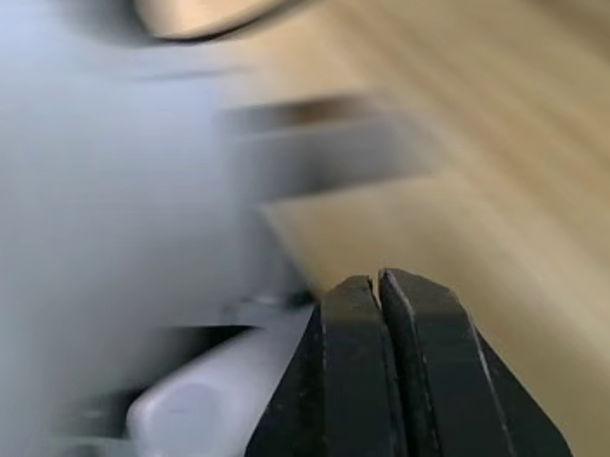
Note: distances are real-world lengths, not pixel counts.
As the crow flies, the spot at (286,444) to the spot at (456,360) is 0.8 inches.
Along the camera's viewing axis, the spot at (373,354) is 2.8 inches out.
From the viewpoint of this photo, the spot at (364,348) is 2.9 inches away.
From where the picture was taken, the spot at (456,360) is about 2.8 inches away.
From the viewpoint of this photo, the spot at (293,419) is 2.7 inches away.
